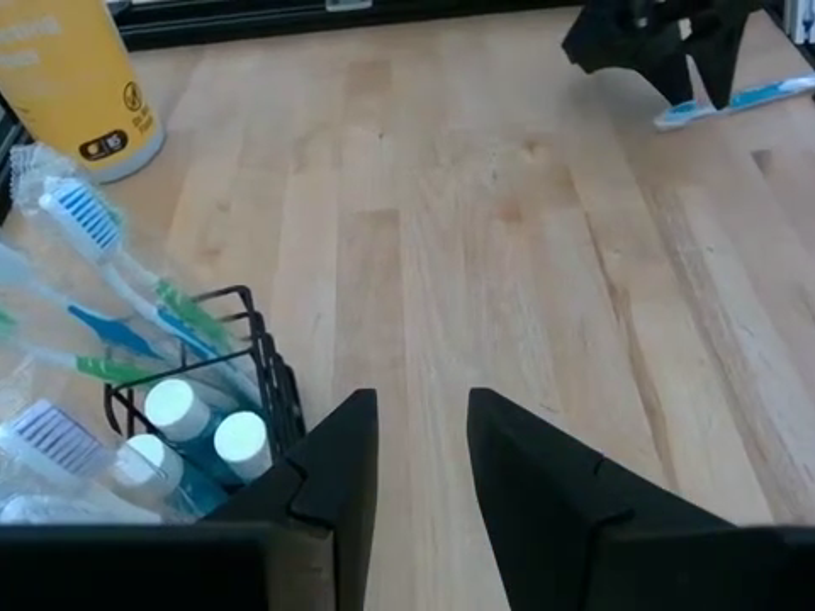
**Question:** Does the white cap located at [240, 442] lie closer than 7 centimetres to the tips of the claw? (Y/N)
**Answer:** N.

